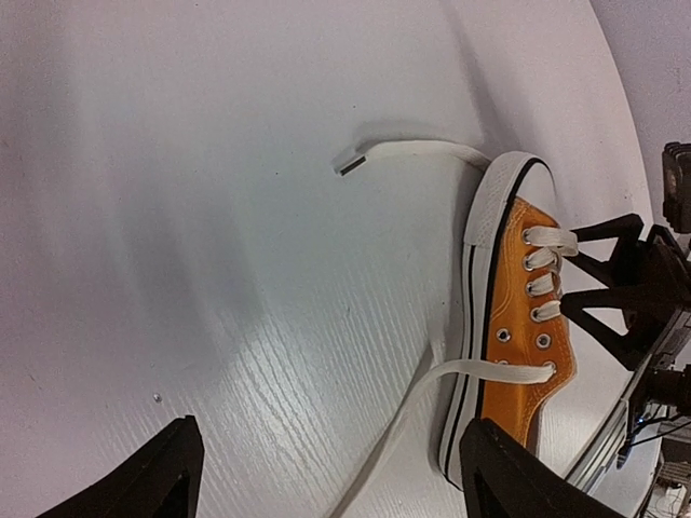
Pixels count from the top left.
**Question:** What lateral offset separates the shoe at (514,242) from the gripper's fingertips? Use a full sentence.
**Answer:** Relative to the jaws, the side-to-side position of the shoe at (514,242) is 111 mm right.

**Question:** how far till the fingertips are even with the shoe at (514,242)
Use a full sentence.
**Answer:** The approach depth from the fingertips to the shoe at (514,242) is about 132 mm.

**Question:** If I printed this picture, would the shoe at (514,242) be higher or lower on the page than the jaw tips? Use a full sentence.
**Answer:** The shoe at (514,242) is higher in the picture.

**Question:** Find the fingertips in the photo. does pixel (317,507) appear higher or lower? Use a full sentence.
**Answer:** Pixel (317,507) is lower in the photo.

